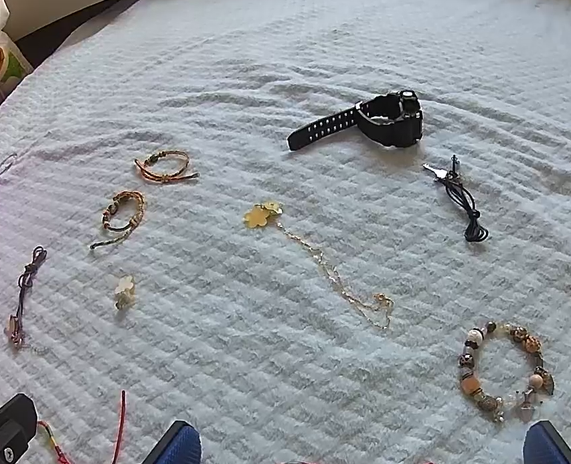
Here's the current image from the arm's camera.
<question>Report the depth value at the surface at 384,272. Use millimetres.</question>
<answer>300</answer>
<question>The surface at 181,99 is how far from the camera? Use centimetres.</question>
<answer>52.5</answer>
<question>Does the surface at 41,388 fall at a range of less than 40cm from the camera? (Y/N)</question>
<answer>Y</answer>
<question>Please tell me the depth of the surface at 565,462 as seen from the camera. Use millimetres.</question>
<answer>69</answer>
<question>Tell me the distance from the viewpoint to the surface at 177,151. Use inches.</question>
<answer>17.2</answer>
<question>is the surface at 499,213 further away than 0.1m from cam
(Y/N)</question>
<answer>Y</answer>
